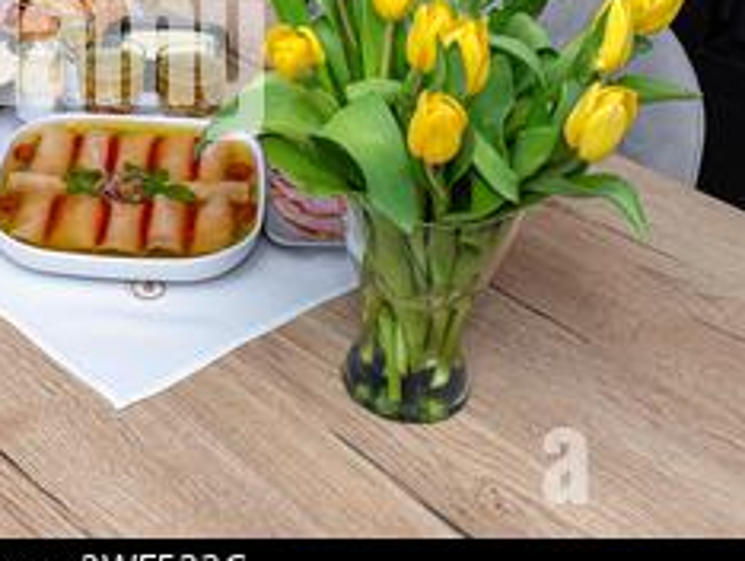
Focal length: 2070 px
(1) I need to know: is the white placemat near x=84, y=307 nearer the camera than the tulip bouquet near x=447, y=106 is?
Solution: No
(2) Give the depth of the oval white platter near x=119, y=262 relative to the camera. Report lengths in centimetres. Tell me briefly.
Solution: The distance from the camera to the oval white platter near x=119, y=262 is 209.4 cm.
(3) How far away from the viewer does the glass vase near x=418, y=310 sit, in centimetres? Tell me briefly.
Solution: The distance between the lens and the glass vase near x=418, y=310 is 187.3 cm.
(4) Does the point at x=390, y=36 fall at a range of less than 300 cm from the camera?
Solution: Yes
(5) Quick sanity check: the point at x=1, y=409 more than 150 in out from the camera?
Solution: No
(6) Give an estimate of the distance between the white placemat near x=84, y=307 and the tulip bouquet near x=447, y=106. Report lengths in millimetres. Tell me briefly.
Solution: Straight-line distance, the white placemat near x=84, y=307 to the tulip bouquet near x=447, y=106: 534 mm.
